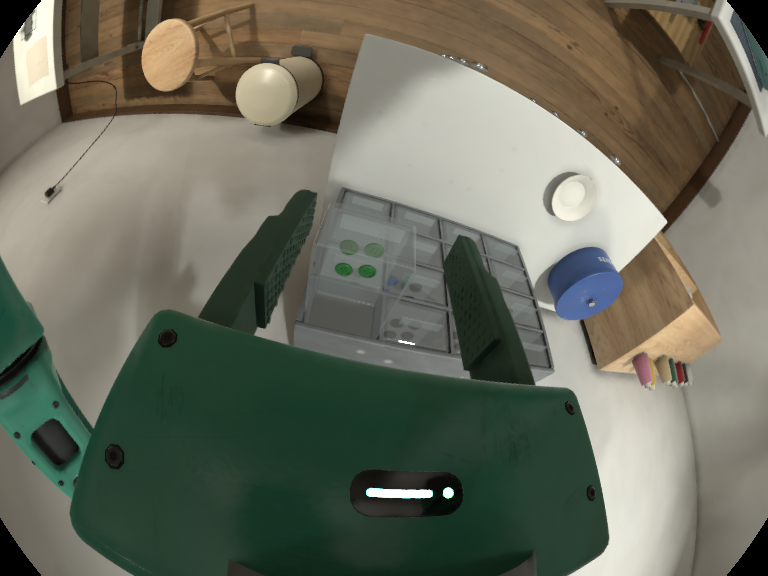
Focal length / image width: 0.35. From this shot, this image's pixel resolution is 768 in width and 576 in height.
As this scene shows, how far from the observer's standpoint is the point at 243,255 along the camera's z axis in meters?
0.077

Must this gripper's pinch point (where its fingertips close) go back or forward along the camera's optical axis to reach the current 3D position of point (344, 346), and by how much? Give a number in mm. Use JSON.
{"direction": "forward", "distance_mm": 178}

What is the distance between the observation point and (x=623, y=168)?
103.1 cm

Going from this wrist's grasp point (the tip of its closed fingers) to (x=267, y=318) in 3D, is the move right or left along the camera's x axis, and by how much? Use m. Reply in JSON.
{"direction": "left", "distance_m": 0.040}

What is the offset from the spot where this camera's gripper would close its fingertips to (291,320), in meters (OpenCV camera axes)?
(-0.179, 0.096, 0.354)

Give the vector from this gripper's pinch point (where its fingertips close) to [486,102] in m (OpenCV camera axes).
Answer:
(0.158, -0.254, 0.186)

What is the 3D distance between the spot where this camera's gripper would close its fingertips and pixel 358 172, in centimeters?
36.0

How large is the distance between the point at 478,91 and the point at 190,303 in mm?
637

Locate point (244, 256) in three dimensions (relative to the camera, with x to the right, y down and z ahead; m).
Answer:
(-0.044, -0.010, 0.077)

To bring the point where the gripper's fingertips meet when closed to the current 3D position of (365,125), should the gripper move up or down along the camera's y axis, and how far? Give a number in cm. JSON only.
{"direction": "up", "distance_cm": 23.0}

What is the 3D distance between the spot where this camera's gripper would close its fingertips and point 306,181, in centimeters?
74.2

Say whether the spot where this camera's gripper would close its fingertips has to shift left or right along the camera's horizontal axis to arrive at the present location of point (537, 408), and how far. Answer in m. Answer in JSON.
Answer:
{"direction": "right", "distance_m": 0.036}

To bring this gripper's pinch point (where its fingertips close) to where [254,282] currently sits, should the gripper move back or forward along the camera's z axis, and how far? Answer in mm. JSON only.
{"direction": "back", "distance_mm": 70}

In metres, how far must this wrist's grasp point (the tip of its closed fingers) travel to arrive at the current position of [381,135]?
0.333

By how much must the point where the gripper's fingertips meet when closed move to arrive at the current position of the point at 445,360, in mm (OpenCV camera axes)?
(78, 127, 189)

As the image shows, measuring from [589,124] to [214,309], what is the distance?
5.324ft

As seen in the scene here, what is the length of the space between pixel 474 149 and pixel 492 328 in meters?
0.411

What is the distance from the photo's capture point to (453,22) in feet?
2.278

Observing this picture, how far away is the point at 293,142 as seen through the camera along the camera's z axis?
3.008 ft

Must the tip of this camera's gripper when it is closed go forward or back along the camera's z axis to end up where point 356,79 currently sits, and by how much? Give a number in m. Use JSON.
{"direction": "forward", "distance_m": 0.178}
